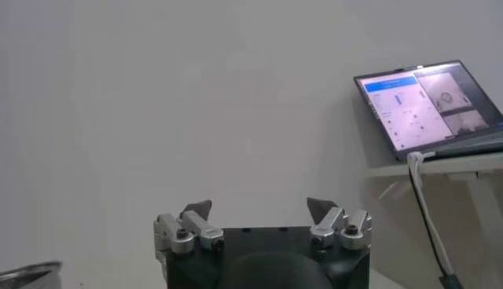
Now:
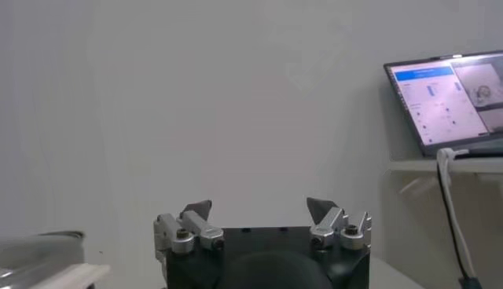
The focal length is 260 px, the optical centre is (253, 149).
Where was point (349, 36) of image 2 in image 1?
[319, 53]
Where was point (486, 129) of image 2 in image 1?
[451, 133]
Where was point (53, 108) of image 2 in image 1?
[29, 137]
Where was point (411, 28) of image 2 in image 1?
[375, 43]
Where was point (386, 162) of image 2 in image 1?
[362, 170]
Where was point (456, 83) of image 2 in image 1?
[420, 91]
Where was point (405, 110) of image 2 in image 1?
[376, 119]
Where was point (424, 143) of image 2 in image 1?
[397, 148]
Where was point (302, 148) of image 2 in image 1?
[283, 162]
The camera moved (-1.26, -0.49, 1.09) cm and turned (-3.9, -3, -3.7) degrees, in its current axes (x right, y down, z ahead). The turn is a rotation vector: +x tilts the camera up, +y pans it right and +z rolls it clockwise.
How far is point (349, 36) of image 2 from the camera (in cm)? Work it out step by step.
Same point in image 1: (319, 53)
Lens distortion: small
Without the rotation = (319, 53) rotated by (3.9, 3, 3.7) degrees = (343, 36)
Shift in x = 343 - 349 = -6 px, too small to triangulate
Depth ≈ 64.1 cm
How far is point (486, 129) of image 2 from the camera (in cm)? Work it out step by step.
Same point in image 1: (451, 133)
Lens distortion: small
Without the rotation = (451, 133) rotated by (3.9, 3, 3.7) degrees = (476, 128)
Shift in x = 476 - 486 = -10 px
Pixels from centre = 476 - 253 = 223 px
Depth = (focal length · move right - pixels from centre · move ahead) / shift = (260 · (-1.26) - 223 · 1.09) / (-10) = (-327.6 - 243.07) / (-10) = -570.67 / (-10) = 57.1 cm
